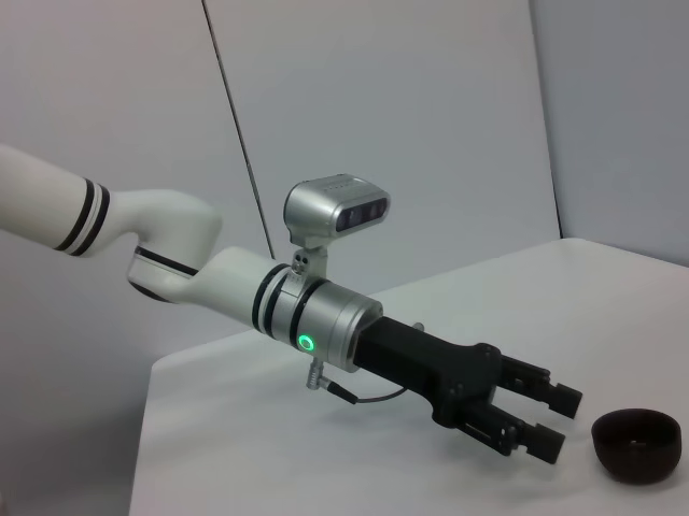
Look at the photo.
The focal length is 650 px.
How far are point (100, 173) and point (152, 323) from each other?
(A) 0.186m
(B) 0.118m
A
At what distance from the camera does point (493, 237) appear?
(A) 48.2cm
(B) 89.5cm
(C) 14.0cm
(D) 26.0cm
B
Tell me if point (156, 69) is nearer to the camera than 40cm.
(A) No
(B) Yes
A
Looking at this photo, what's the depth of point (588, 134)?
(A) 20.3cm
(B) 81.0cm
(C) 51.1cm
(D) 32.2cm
B
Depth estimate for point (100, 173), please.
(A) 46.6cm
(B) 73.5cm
B
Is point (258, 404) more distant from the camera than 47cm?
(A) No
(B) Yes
B
